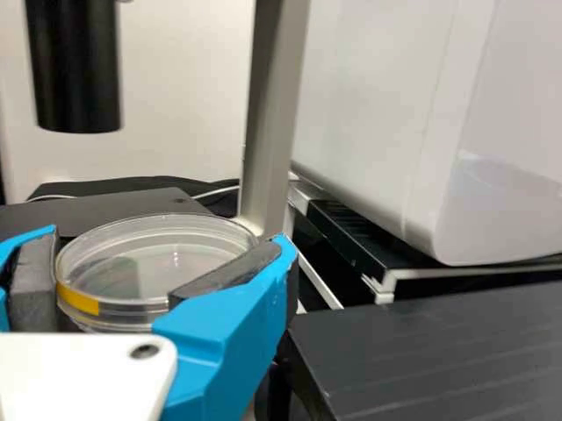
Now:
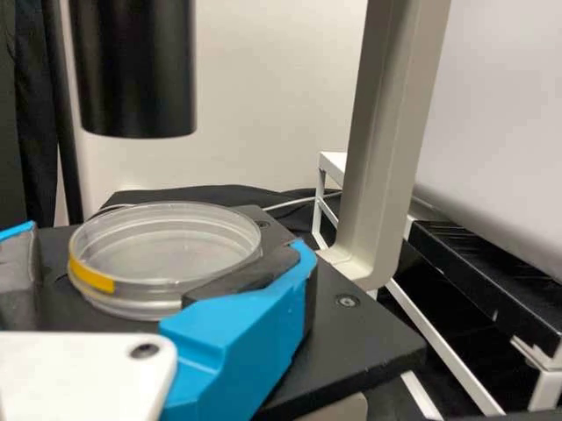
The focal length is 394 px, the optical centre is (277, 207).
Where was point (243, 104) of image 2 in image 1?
[171, 99]
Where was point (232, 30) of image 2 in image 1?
[158, 28]
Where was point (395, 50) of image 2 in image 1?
[270, 70]
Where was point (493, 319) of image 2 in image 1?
[353, 265]
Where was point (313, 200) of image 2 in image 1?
[237, 188]
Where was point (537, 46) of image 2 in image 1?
[378, 68]
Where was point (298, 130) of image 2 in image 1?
[224, 124]
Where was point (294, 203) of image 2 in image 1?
[221, 191]
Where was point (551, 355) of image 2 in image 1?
[381, 282]
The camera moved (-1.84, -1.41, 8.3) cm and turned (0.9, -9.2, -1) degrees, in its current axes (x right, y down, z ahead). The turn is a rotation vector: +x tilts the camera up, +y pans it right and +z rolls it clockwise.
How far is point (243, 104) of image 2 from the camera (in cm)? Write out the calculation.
Same point in image 1: (171, 99)
Lens distortion: small
Without the rotation = (171, 99) rotated by (-0.9, 9.2, 1) degrees = (239, 107)
Shift in x = 239 − 243 = -4 px, too small to triangulate
Depth ≈ 86.0 cm
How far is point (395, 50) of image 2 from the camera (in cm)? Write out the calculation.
Same point in image 1: (270, 70)
Lens distortion: small
Without the rotation = (270, 70) rotated by (-0.9, 9.2, 1) degrees = (336, 76)
Shift in x = 336 − 395 = -59 px
Pixels from centre = 336 − 277 = 59 px
Depth = (focal length × move right − pixels from centre × move ahead) / shift = (394 × (-1.84) − 59 × 8.3) / (-59) = (-724.96 − 489.7) / (-59) = -1214.66 / (-59) = 20.6 cm
